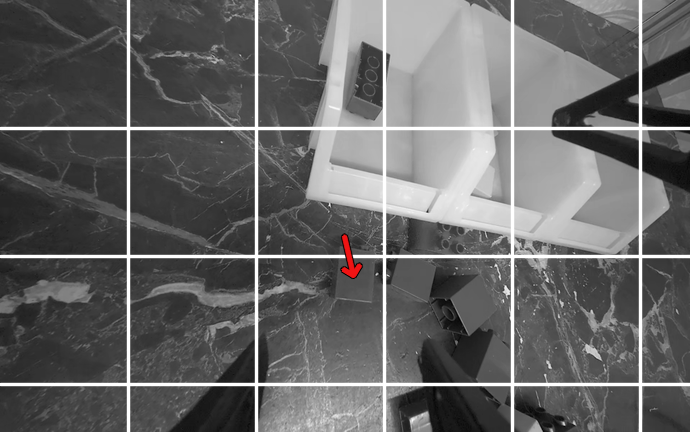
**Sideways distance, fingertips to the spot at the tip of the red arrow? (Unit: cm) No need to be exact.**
Right by 1 centimetre

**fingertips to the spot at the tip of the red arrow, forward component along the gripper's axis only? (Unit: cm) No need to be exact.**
9 centimetres

